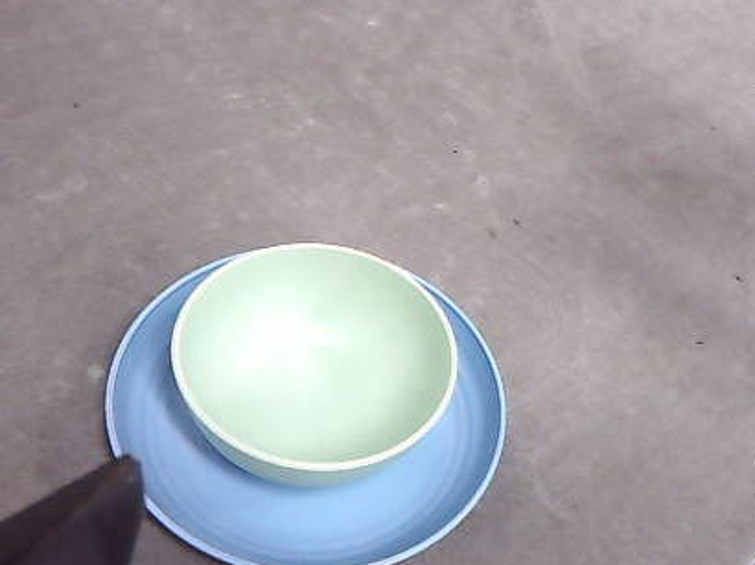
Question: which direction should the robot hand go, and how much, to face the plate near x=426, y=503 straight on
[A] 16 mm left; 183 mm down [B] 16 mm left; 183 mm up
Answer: [A]

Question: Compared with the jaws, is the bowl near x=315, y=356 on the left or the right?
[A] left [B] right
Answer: [A]

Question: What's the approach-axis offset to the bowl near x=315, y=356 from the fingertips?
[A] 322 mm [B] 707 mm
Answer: [A]

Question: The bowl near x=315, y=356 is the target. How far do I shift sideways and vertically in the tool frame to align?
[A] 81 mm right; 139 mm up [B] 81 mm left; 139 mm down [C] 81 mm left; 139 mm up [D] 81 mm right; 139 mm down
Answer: [B]

